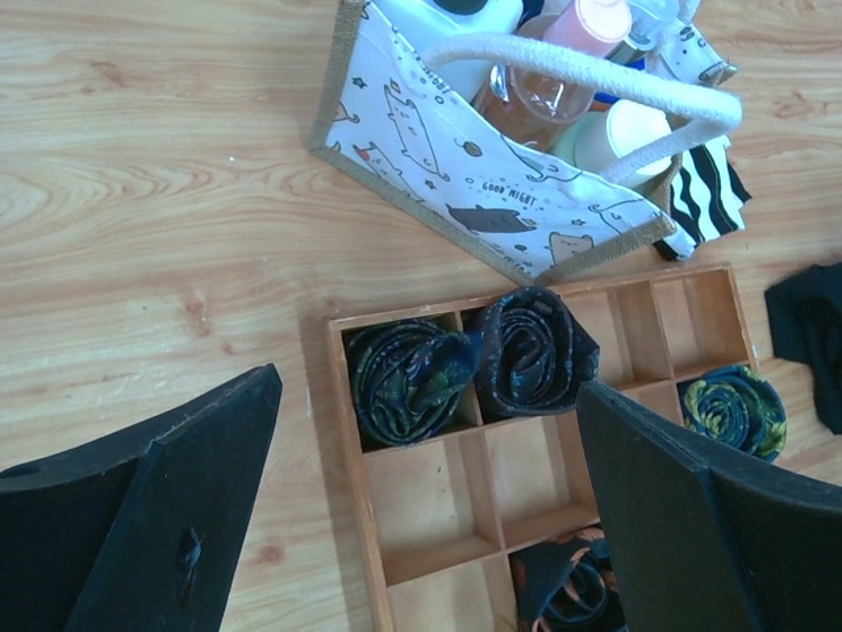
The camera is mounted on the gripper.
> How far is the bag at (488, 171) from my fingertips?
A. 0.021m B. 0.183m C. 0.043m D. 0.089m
B.
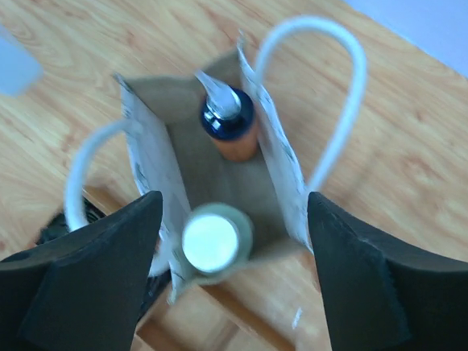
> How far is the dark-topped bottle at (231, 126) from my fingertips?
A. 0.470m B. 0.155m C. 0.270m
B.
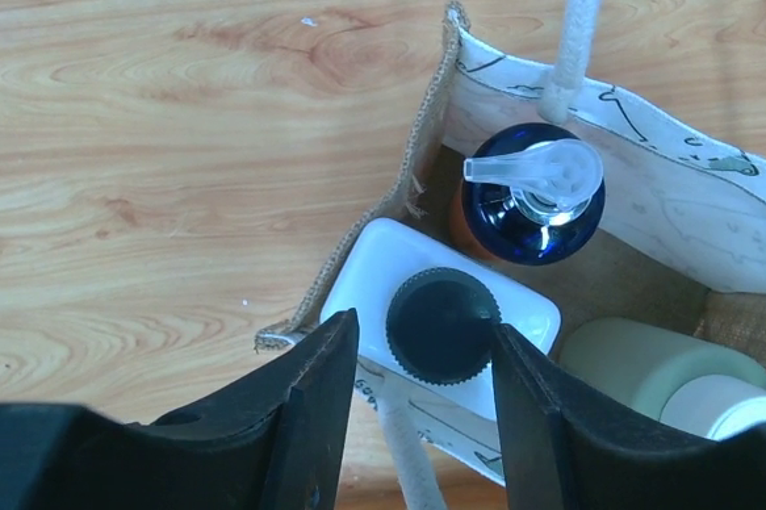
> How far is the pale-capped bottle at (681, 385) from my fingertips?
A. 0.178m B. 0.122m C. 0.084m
B.
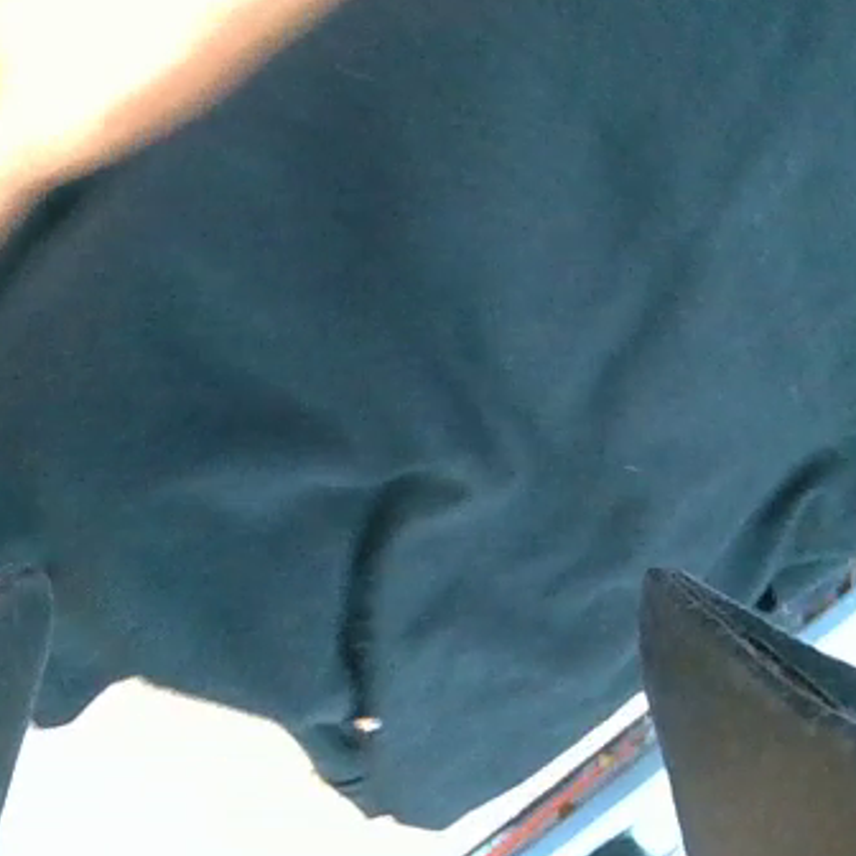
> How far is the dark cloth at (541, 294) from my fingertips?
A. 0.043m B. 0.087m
B.
